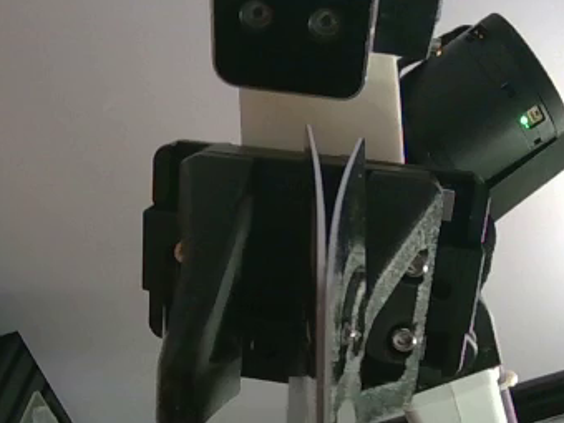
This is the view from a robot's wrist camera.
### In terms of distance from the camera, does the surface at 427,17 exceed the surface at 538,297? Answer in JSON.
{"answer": false}

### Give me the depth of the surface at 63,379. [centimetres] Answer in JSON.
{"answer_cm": 74.8}

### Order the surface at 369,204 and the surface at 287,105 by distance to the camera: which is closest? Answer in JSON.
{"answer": "surface at 369,204"}

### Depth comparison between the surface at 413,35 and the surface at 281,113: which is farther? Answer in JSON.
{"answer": "surface at 281,113"}

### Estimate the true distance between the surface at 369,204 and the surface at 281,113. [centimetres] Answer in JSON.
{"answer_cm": 5.9}

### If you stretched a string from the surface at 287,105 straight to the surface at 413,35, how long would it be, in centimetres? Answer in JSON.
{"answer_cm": 4.6}

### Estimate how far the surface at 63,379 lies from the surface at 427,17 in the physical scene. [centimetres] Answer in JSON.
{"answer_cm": 68.6}

